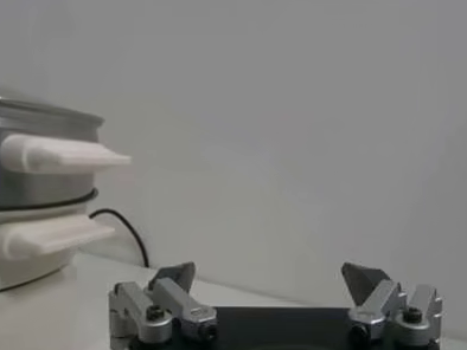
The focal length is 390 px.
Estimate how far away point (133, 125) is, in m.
0.62
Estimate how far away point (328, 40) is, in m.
0.53
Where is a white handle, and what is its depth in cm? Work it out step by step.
Position in the image: (36, 155)
Edge pixels: (0, 151), (120, 164)
Span in pixels = sqrt((120 - 0)^2 + (164 - 151)^2) = 121 px
Real span ≈ 8.0 cm
Distance from the camera = focal length * real span / span in pixels = 390 * 8.0 / 121 = 25.8 cm
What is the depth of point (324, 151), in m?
0.54
